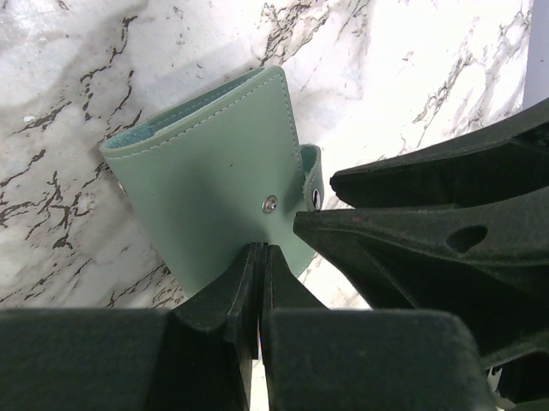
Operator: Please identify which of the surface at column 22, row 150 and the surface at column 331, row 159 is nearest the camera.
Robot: The surface at column 22, row 150
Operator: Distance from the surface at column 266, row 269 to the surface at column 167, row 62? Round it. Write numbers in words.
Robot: Three inches
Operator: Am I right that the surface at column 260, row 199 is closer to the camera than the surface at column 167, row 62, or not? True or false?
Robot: False
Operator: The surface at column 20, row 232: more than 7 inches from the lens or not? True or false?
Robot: False
